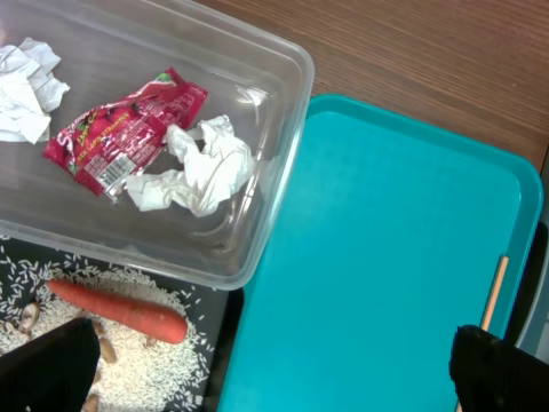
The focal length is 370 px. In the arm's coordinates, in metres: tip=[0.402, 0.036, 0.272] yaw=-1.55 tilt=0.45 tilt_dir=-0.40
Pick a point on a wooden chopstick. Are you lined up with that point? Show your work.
Wooden chopstick: at (499, 276)
Where the gripper would land: (220, 226)
Error right in the image: about 0.314 m
Error up in the image: about -0.059 m
Image right, in the arm's axes = (cos(yaw), sin(yaw)) = (cos(-1.55), sin(-1.55)) = (0.021, -1.000)
Image up, in the arm's axes = (-sin(yaw), cos(yaw)) = (1.000, 0.021)
Move = error right * image right + error up * image up = 0.314 * (0.021, -1.000) + (-0.059) * (1.000, 0.021) = (-0.052, -0.315) m
Target = tip + move = (0.402, 0.036) + (-0.052, -0.315) = (0.350, -0.279) m
Length of the move = sqrt((-0.052)^2 + (-0.315)^2) = 0.319 m
Lined up (within 0.02 m)? 0.319 >= 0.02, so no
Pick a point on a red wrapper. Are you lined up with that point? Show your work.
Red wrapper: at (108, 147)
Where the gripper would land: (220, 226)
Error right in the image: about -0.099 m
Error up in the image: about 0.073 m
Image right, in the arm's axes = (cos(yaw), sin(yaw)) = (cos(-1.55), sin(-1.55)) = (0.021, -1.000)
Image up, in the arm's axes = (-sin(yaw), cos(yaw)) = (1.000, 0.021)
Move = error right * image right + error up * image up = -0.099 * (0.021, -1.000) + 0.073 * (1.000, 0.021) = (0.071, 0.101) m
Target = tip + move = (0.402, 0.036) + (0.071, 0.101) = (0.473, 0.137) m
Length of the move = sqrt(0.071^2 + 0.101^2) = 0.123 m
Lined up (within 0.02 m)? 0.123 >= 0.02, so no
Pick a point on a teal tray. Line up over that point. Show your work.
Teal tray: at (413, 201)
Where the gripper would land: (220, 226)
Error right in the image: about 0.207 m
Error up in the image: about 0.026 m
Image right, in the arm's axes = (cos(yaw), sin(yaw)) = (cos(-1.55), sin(-1.55)) = (0.021, -1.000)
Image up, in the arm's axes = (-sin(yaw), cos(yaw)) = (1.000, 0.021)
Move = error right * image right + error up * image up = 0.207 * (0.021, -1.000) + 0.026 * (1.000, 0.021) = (0.030, -0.206) m
Target = tip + move = (0.402, 0.036) + (0.030, -0.206) = (0.432, -0.170) m
Length of the move = sqrt(0.030^2 + (-0.206)^2) = 0.208 m
Lined up to begin with (within 0.02 m)? 0.208 >= 0.02, so no
